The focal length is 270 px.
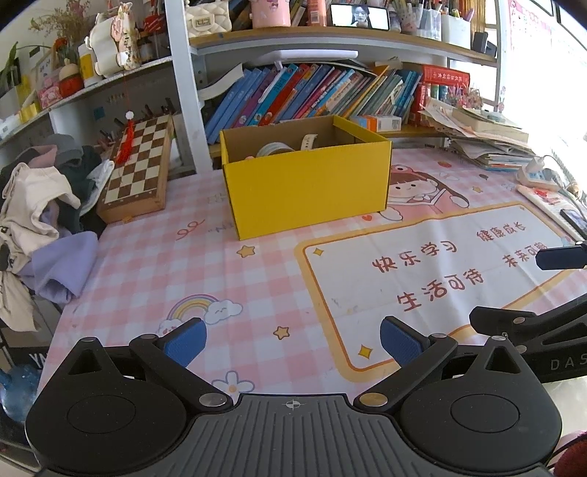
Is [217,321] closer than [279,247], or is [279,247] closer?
[217,321]

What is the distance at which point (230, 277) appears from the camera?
13.00 inches

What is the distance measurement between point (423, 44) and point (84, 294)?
3.143 ft

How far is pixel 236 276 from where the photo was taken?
33.1 cm

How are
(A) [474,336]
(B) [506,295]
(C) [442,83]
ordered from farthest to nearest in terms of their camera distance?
(C) [442,83] > (B) [506,295] > (A) [474,336]

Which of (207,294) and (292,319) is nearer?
(292,319)

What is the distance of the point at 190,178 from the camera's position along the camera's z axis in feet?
1.942

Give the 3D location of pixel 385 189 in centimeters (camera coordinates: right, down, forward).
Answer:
(14.0, -9.8, 39.8)

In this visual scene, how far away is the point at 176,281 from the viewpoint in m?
0.332

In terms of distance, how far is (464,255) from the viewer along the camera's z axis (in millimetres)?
327

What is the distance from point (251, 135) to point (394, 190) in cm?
29.0

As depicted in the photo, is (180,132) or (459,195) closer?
(459,195)

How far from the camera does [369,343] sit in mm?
244

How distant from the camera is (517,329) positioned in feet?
0.336

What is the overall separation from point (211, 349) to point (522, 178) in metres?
0.746

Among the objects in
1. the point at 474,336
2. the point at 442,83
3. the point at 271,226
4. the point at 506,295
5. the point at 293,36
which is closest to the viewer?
the point at 474,336

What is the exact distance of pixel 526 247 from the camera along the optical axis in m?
0.326

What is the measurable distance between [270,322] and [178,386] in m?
0.214

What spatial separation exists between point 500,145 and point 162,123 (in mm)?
839

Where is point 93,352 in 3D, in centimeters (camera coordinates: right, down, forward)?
(-6.9, 3.4, 7.1)

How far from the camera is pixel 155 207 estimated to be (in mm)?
474

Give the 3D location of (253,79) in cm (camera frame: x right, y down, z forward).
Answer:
(-10.1, -43.3, 58.1)

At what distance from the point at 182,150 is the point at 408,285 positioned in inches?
24.68
